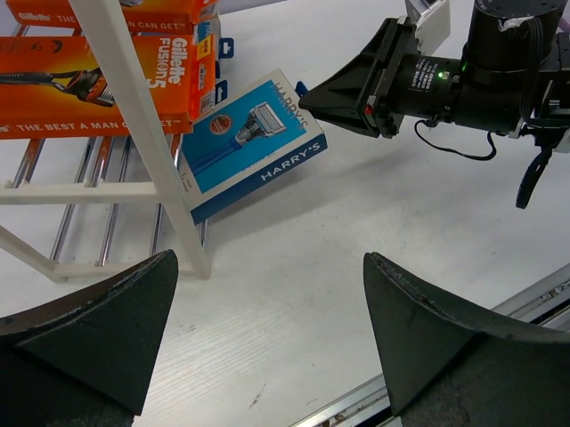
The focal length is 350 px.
- Can you tell how far the point at (468, 93) is from the camera? A rough figure will do.
- 30 cm
- The point at (351, 253) or the point at (398, 382), farther from camera?
- the point at (351, 253)
- Need the closer of the point at (417, 405) and the point at (322, 331) to the camera.
- the point at (417, 405)
